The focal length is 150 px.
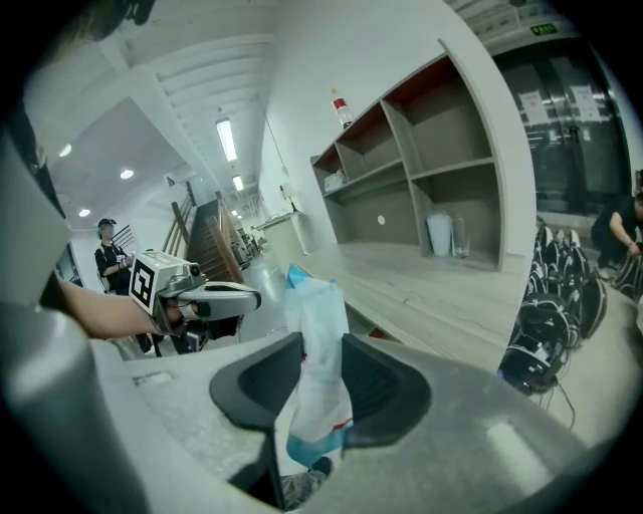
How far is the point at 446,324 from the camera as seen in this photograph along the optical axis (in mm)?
227

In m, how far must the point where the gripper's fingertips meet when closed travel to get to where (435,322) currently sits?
0.276

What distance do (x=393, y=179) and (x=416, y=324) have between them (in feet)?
1.936

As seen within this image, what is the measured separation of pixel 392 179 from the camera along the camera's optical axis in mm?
588

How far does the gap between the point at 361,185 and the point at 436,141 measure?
0.448 meters

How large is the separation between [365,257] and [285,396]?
0.642 metres

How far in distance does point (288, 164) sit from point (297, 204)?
49.7 centimetres

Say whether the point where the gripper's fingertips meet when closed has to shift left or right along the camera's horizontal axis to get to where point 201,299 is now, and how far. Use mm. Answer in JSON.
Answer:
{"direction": "left", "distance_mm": 141}

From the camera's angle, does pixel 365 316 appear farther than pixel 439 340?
Yes

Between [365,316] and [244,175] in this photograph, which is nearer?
[365,316]

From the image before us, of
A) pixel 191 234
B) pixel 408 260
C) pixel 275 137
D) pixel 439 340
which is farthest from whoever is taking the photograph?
pixel 191 234

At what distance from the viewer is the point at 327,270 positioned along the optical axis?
68.0 cm

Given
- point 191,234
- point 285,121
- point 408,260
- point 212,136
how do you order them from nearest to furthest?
point 408,260
point 285,121
point 212,136
point 191,234

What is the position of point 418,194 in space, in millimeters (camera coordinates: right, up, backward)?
(317, 211, -433)

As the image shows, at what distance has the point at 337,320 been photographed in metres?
0.108

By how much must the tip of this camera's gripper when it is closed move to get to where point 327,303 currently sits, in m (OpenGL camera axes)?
(0.010, 0.019, -0.004)

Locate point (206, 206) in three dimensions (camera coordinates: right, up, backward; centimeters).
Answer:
(-387.0, 171.5, -418.3)

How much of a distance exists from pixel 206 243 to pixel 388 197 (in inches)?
158.66

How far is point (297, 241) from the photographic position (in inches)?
58.21

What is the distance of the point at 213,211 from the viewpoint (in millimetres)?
4038

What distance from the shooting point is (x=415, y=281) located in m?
0.385

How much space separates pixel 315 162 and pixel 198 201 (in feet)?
18.436

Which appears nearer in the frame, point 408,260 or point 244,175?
point 408,260

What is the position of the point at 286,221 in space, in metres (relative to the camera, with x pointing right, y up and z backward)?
(-0.335, 0.340, -1.371)

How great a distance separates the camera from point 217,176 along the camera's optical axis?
3121 mm

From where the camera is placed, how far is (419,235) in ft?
1.543

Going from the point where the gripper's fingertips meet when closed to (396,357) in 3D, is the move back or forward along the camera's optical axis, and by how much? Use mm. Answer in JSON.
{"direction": "back", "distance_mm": 43}
